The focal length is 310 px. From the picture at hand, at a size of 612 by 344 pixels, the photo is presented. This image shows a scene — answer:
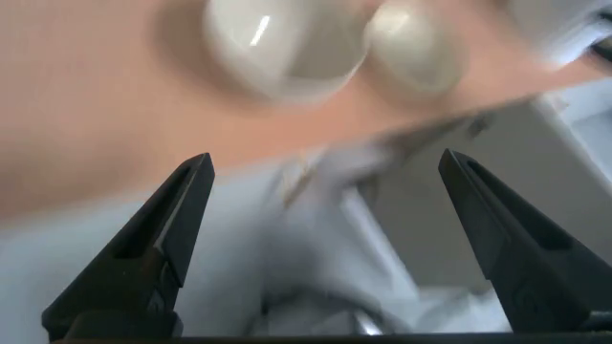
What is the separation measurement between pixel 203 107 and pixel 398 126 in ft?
0.675

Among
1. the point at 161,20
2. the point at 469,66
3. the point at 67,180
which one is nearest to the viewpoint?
the point at 67,180

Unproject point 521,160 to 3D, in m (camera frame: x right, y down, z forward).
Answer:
(0.409, -0.029, 0.583)

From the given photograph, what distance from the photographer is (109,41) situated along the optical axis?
0.913 feet

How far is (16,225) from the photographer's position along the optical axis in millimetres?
201

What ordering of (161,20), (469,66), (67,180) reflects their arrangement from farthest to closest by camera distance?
(469,66) > (161,20) > (67,180)

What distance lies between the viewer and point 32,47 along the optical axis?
0.834 feet

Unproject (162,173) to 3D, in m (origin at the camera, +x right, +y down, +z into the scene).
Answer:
(-0.111, -0.002, 0.243)

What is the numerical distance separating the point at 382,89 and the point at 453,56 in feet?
0.529

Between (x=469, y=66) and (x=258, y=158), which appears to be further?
(x=469, y=66)

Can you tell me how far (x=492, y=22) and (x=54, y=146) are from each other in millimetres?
640

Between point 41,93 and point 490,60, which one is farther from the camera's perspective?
point 490,60

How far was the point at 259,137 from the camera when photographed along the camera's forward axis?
0.934 ft

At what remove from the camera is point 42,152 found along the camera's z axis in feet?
0.733

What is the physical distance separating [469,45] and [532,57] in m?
0.144

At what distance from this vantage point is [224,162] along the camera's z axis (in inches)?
10.36

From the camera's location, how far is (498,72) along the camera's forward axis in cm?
46.5

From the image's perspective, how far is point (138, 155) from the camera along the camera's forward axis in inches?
9.59

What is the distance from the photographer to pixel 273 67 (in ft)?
1.075

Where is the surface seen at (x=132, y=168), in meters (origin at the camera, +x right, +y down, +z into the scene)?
(-0.132, -0.005, 0.238)

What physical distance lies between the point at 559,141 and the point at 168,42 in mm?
607
